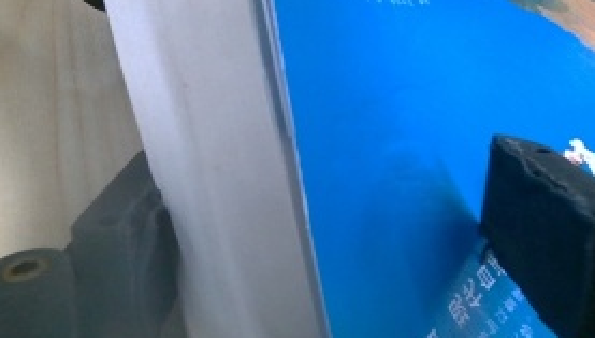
closest to lens, the point at (119, 100) or the point at (520, 240): The point at (520, 240)
farther from camera (the point at (245, 218) vs the point at (486, 321)): The point at (486, 321)
estimated depth of the point at (177, 222): 7 cm
the point at (54, 153) depth: 11 cm
